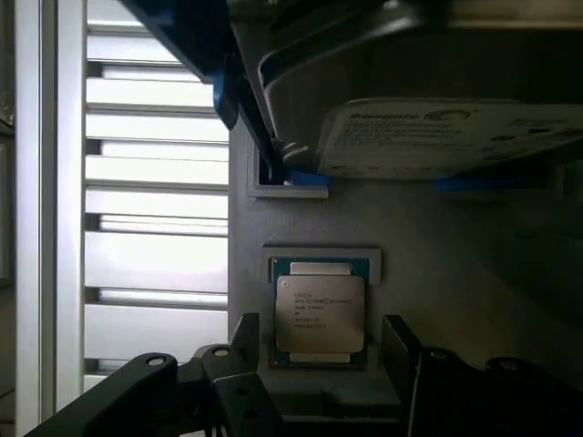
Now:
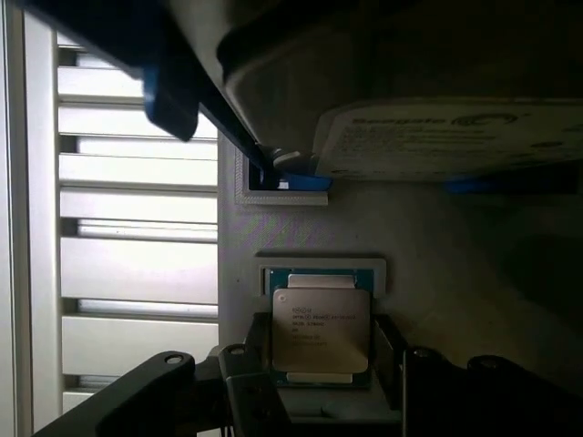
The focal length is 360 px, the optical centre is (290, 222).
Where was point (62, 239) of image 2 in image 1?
[86, 234]
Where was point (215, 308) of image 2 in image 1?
[225, 296]
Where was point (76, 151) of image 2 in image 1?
[100, 153]
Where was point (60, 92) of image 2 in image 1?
[88, 100]
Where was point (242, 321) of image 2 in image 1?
[250, 307]
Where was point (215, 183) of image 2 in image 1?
[226, 182]
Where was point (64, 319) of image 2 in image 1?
[86, 307]
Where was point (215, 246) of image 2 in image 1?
[225, 239]
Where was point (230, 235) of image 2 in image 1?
[239, 227]
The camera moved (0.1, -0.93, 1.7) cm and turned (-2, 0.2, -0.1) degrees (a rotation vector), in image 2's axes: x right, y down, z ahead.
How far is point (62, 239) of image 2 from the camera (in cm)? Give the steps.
Same point in image 1: (86, 234)
Lens distortion: small
Without the rotation = (86, 234) rotated by (2, -0.2, 0.1) degrees = (84, 221)
Disparity in x = 84 - 62 = 22 px
Pixels from centre = 84 - 290 = -206 px
Depth = (focal length * move right - pixels from centre * move ahead) / disparity = (360 * 0.1 - (-206) * 1.7) / 22 = (36 - (-350.2)) / 22 = 386.2 / 22 = 17.6 cm
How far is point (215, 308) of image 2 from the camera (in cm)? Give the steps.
Same point in image 1: (225, 296)
Lens distortion: small
Without the rotation = (225, 296) rotated by (2, -0.2, 0.1) degrees = (224, 283)
Disparity in y = 283 - 308 = -25 px
Pixels from centre = 283 - 222 = 61 px
Depth = (focal length * move down - pixels from centre * move ahead) / disparity = (360 * (-0.93) - 61 * 1.7) / (-25) = (-334.8 - 103.7) / (-25) = -438.5 / (-25) = 17.5 cm
